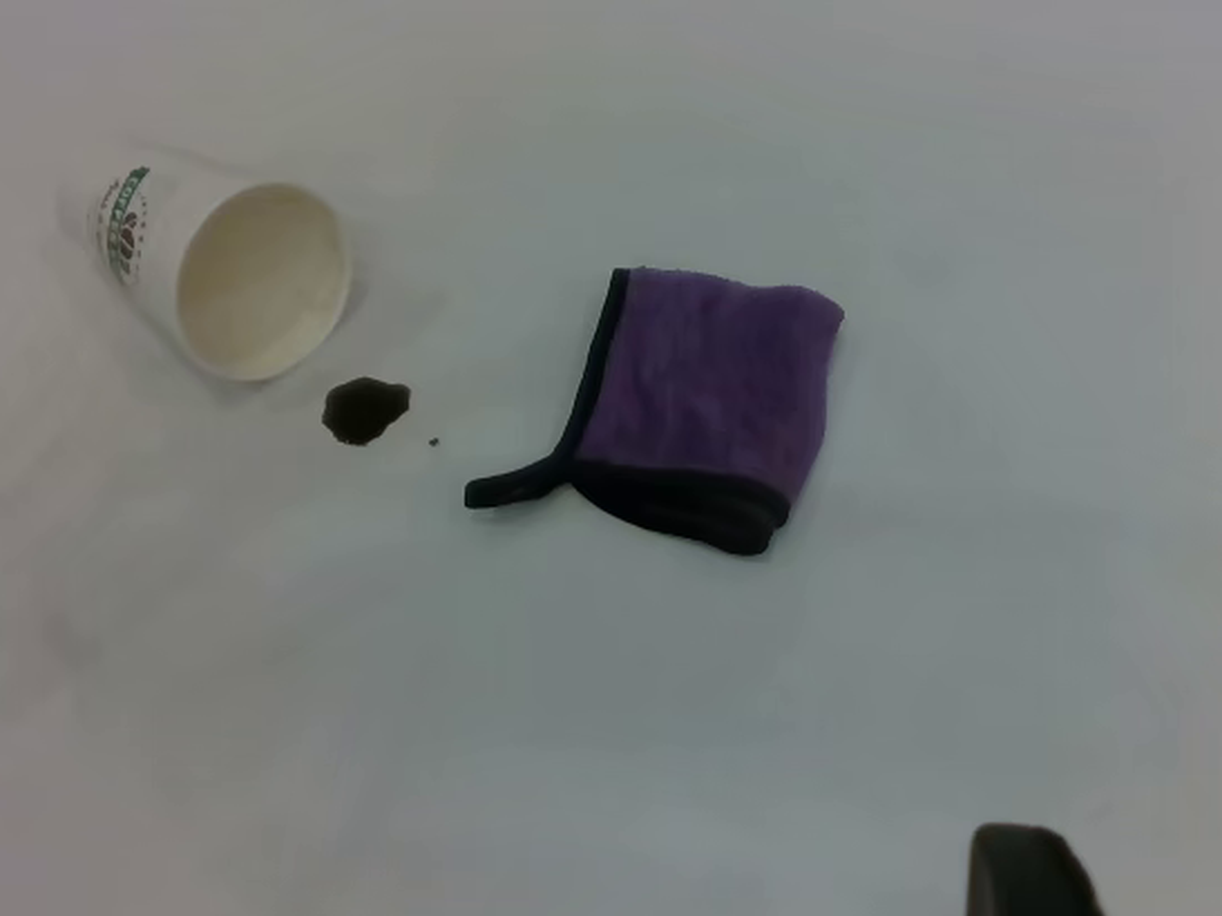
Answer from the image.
(1) If this photo were printed and then turned round through a half circle, which side would the cup be on, right or left?
Solution: right
(2) In the camera's image, would moving the cup straight to the left head it toward the rag?
Solution: no
(3) Suppose a robot labels objects in order along a horizontal pass, and the stain gets a later label than the rag. Did it start at the left or right?
Solution: right
(4) Which side of the photo is the stain not on, right or left?
Solution: right
